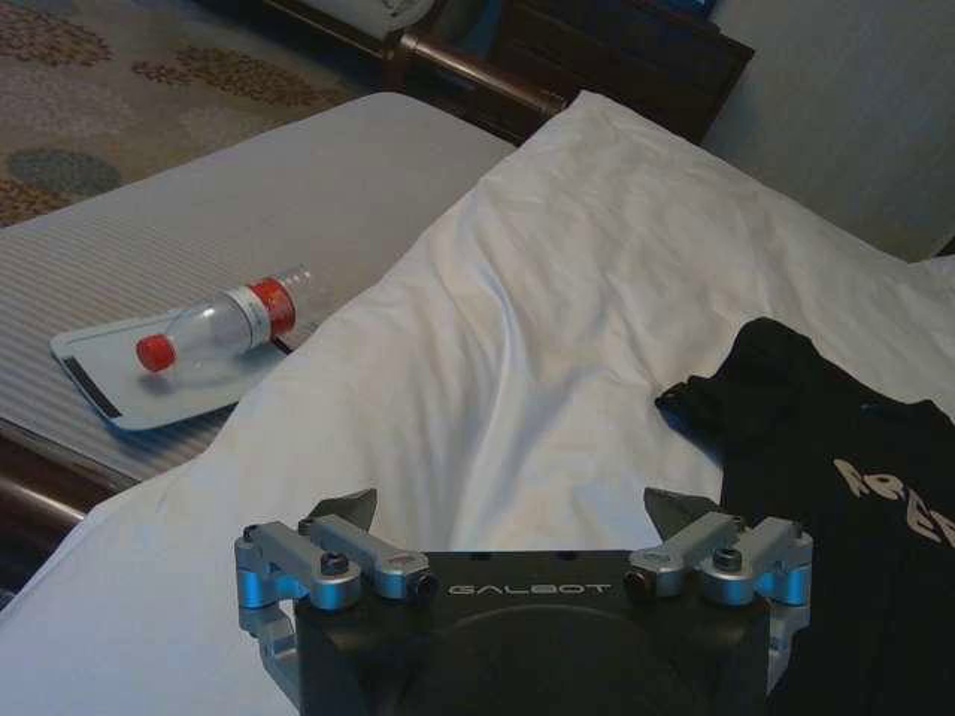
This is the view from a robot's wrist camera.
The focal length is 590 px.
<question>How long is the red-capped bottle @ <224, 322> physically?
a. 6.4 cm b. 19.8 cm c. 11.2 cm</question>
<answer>b. 19.8 cm</answer>
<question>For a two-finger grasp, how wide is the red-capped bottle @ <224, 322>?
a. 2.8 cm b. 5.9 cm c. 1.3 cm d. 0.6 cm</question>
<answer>b. 5.9 cm</answer>
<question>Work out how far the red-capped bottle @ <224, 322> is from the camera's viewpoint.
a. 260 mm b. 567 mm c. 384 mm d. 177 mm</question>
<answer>b. 567 mm</answer>
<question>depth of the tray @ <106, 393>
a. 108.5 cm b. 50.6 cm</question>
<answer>b. 50.6 cm</answer>
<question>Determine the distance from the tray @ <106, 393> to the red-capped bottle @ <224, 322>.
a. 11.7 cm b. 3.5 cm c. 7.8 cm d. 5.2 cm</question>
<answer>a. 11.7 cm</answer>
